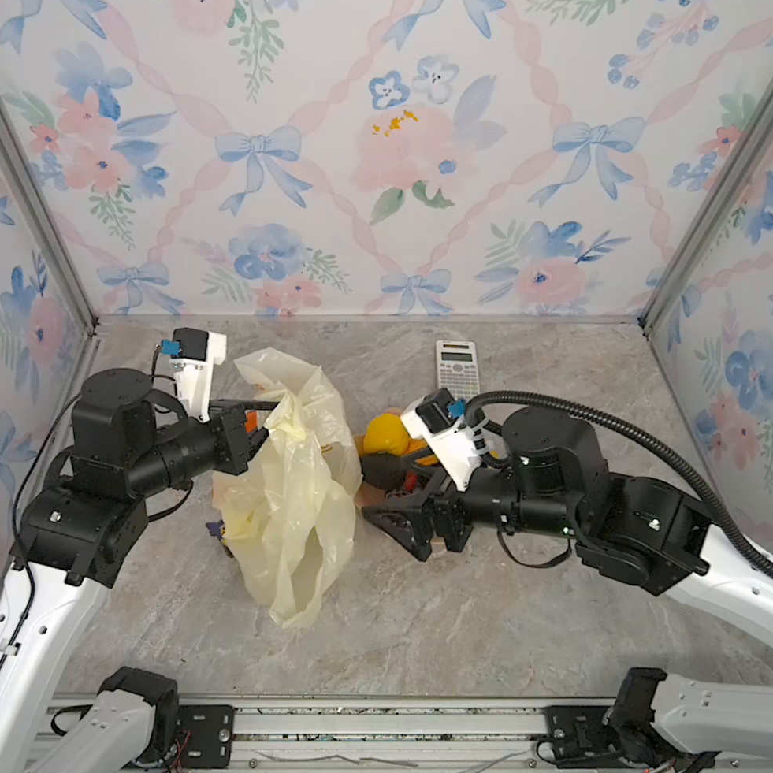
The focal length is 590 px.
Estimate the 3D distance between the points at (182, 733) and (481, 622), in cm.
43.3
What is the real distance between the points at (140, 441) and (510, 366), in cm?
84.5
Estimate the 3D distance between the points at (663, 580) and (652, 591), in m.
0.02
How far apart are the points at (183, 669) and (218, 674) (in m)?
0.05
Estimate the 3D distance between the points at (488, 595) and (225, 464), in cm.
50.8
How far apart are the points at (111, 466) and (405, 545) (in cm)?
28.5
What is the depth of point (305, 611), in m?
0.64
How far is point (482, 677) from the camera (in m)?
0.81
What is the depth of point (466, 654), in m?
0.83
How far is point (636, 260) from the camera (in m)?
1.18
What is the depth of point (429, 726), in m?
0.77
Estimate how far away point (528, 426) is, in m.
0.49
